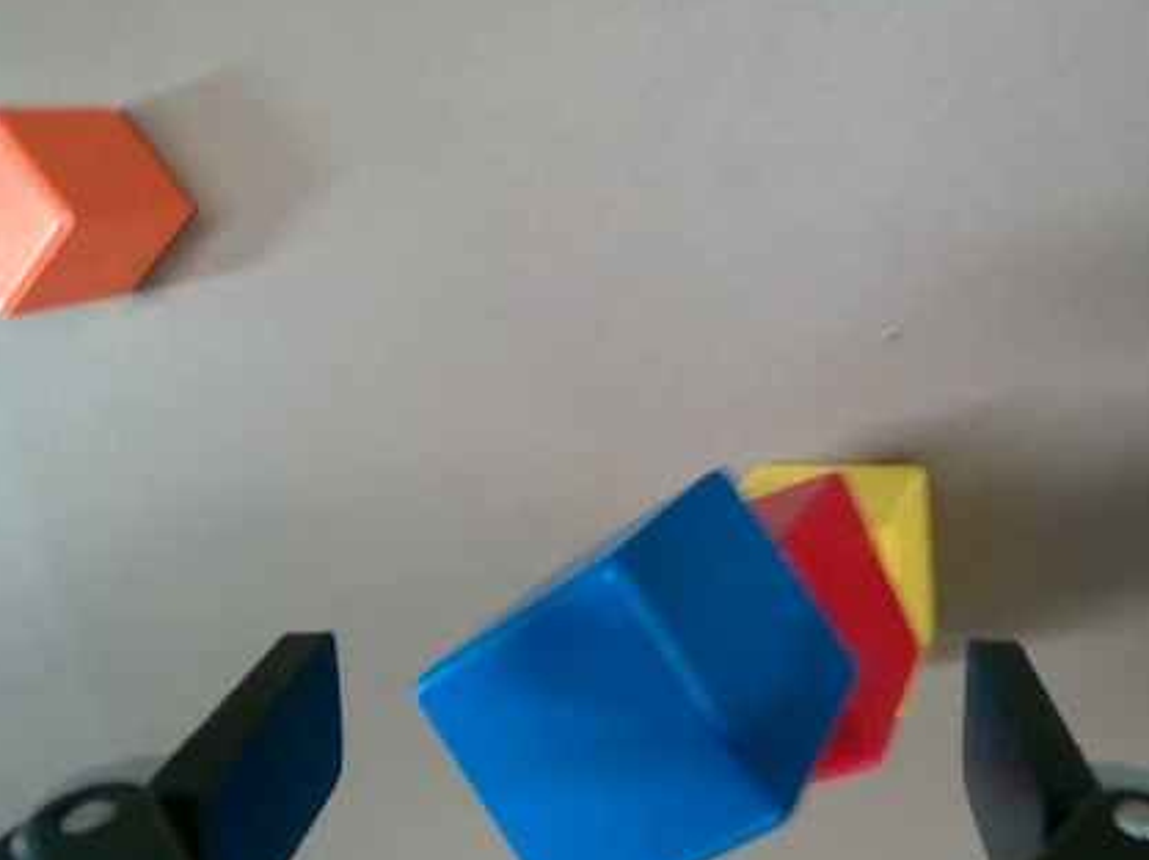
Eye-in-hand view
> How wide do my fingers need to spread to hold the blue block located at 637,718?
5.9 centimetres
